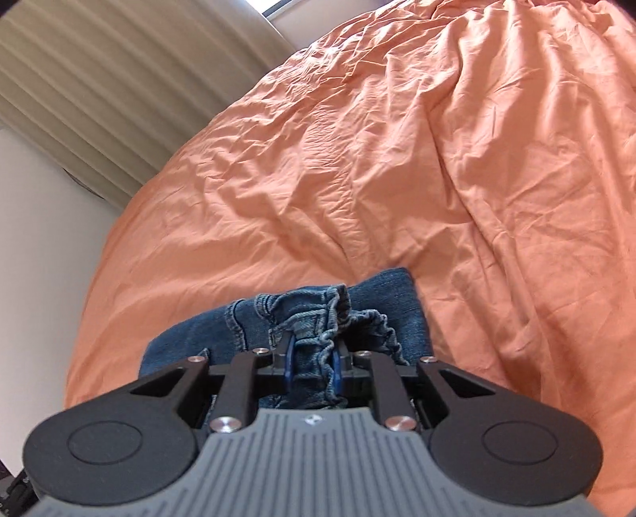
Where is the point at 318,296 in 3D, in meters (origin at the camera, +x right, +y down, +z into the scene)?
(0.002, 0.015, 0.160)

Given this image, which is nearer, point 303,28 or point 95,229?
point 303,28

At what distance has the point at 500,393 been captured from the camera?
0.200ft

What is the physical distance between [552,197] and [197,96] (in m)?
1.538

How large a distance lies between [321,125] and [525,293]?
36.1cm

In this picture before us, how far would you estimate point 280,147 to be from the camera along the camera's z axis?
1.442ft

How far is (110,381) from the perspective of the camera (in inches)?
16.23

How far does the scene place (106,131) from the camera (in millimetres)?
1243

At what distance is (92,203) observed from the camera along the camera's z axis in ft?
4.771

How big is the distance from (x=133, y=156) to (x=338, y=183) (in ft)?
5.364

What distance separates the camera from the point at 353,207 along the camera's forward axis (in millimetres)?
268

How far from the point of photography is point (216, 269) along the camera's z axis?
35.9cm

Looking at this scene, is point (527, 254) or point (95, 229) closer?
point (527, 254)

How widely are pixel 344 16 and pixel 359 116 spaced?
1.309m

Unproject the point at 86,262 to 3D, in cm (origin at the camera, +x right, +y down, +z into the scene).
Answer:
(-124.3, -3.2, 126.8)

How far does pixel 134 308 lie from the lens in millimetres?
449

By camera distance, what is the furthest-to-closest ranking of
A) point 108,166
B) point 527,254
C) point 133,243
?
point 108,166 → point 133,243 → point 527,254

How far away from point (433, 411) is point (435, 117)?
286 millimetres

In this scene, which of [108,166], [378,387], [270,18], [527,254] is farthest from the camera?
[108,166]

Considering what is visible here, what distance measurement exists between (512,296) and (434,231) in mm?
80

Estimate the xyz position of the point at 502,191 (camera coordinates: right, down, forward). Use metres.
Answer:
(0.142, -0.059, 0.188)

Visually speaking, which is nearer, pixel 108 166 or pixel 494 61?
pixel 494 61

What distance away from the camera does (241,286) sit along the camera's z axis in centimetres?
30.5
